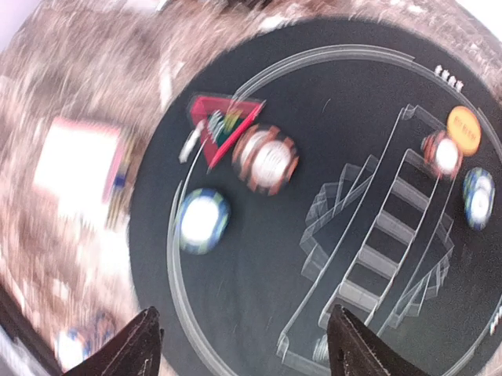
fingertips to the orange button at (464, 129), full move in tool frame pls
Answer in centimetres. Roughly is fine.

It's 24cm right, 5cm up and 16cm forward.

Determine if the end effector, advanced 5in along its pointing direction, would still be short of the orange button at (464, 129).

Yep

